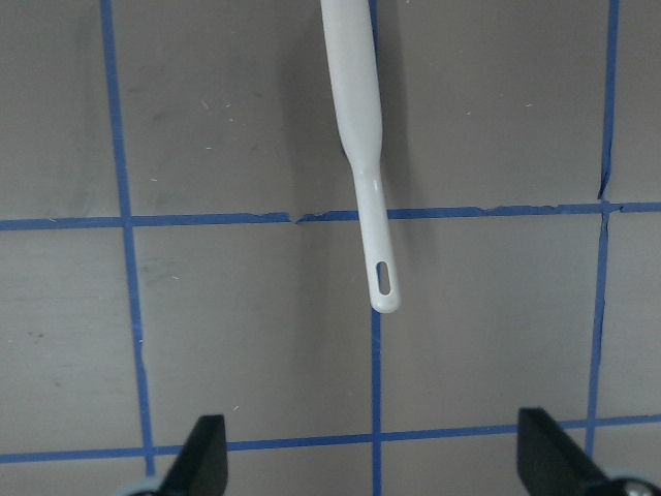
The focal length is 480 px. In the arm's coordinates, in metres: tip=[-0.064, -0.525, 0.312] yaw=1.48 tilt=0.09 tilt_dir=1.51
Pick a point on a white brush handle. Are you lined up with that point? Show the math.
White brush handle: at (347, 25)
Where the gripper would land: (319, 276)
Gap right in the image: about 0.026 m
Gap up in the image: about 0.214 m
Image right, in the arm's axes = (cos(yaw), sin(yaw)) = (cos(1.48), sin(1.48)) = (0.091, 0.996)
Image up, in the arm's axes = (-sin(yaw), cos(yaw)) = (-0.996, 0.091)
Move = gap right * image right + gap up * image up = 0.026 * (0.091, 0.996) + 0.214 * (-0.996, 0.091) = (-0.211, 0.045) m
Target = tip + move = (-0.064, -0.525) + (-0.211, 0.045) = (-0.275, -0.480) m
Length of the move = sqrt((-0.211)^2 + 0.045^2) = 0.216 m
Lined up (within 0.02 m)? 0.216 >= 0.02, so no
